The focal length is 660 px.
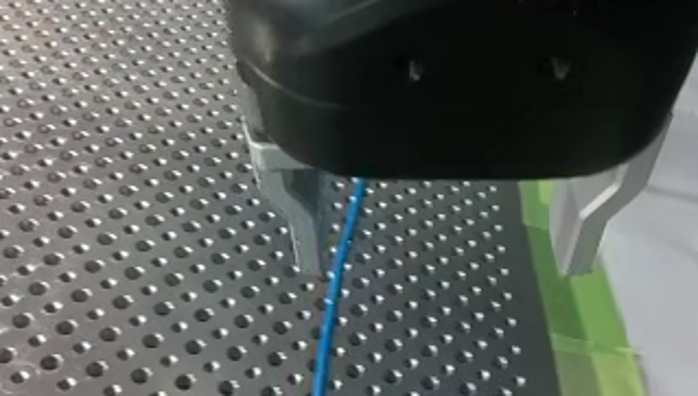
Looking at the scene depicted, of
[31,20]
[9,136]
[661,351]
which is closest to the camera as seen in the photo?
[661,351]

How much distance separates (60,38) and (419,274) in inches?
12.42

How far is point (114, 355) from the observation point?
1.051ft

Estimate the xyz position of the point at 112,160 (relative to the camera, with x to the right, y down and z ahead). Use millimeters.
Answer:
(-144, -22, 420)

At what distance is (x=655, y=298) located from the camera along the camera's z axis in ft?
1.40

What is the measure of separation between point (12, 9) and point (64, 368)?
32.2 cm

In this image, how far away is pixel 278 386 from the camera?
0.32m

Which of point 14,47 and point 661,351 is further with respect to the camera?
point 14,47

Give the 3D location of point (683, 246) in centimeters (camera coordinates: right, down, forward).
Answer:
(24.8, 3.5, 47.8)

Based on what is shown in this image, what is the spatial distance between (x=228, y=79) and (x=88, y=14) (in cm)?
12.6

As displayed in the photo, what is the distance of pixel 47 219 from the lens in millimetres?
375

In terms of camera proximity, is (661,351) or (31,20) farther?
(31,20)

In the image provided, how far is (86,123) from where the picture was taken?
440mm

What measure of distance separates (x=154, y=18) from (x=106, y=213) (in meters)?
0.22

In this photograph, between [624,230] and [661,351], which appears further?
[624,230]

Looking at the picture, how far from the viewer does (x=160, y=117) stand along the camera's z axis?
0.46 metres

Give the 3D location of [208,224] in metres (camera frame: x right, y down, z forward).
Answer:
(-0.082, 0.016, 0.395)

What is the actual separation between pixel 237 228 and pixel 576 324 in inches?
8.34

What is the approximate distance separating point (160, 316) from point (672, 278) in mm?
336

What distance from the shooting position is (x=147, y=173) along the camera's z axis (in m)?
0.42

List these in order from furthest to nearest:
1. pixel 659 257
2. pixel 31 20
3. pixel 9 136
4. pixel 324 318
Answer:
pixel 31 20 → pixel 659 257 → pixel 9 136 → pixel 324 318

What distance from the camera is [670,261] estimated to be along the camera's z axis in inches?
18.13

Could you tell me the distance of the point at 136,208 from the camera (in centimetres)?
39.4
